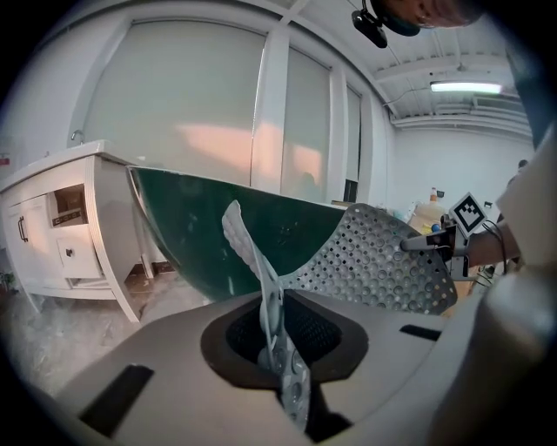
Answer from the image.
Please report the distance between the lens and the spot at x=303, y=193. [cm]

Around 149.3 cm.

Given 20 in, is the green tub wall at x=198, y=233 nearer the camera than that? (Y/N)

Y

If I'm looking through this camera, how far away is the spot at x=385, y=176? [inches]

I'd estimate 84.9 in.

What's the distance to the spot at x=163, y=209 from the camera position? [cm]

I'd say 23.8 cm.

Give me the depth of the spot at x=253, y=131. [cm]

Around 103.3 cm.

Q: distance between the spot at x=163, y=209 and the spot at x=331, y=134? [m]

About 1.923 m apart.

